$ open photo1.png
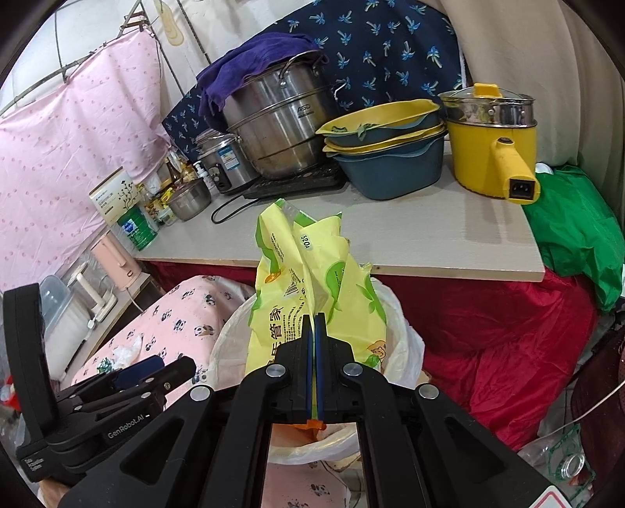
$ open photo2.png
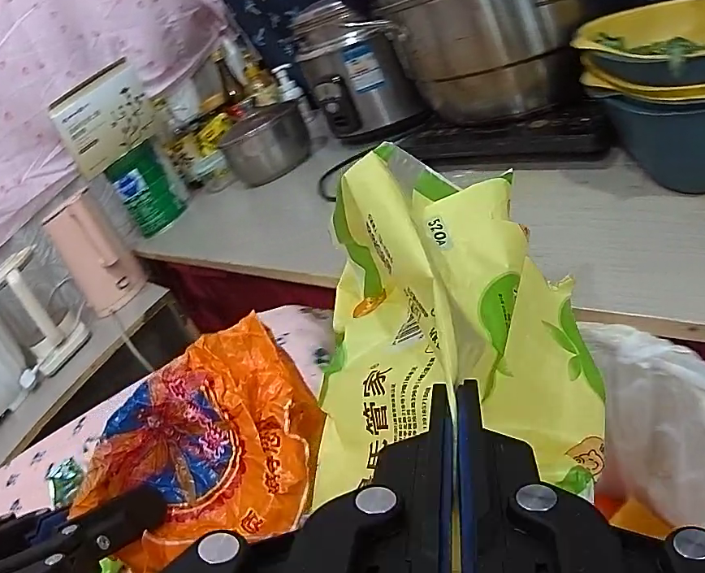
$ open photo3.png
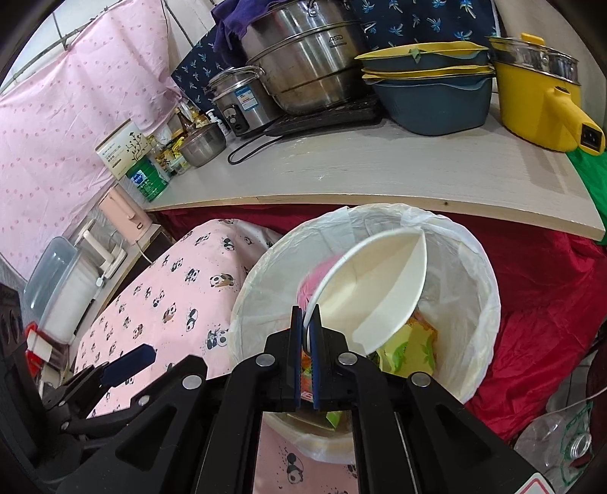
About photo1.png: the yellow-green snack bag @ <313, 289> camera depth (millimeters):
134
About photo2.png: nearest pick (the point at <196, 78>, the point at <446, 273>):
point at <446, 273>
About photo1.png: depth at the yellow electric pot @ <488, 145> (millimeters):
245
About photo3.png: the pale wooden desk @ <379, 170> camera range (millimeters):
281
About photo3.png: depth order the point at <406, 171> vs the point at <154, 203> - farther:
point at <154, 203>
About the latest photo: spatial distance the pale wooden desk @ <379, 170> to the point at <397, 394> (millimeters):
275
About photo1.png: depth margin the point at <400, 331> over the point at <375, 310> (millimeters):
59
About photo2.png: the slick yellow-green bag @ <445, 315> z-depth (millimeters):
130
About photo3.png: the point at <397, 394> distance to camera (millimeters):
66
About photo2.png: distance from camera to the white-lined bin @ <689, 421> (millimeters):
254
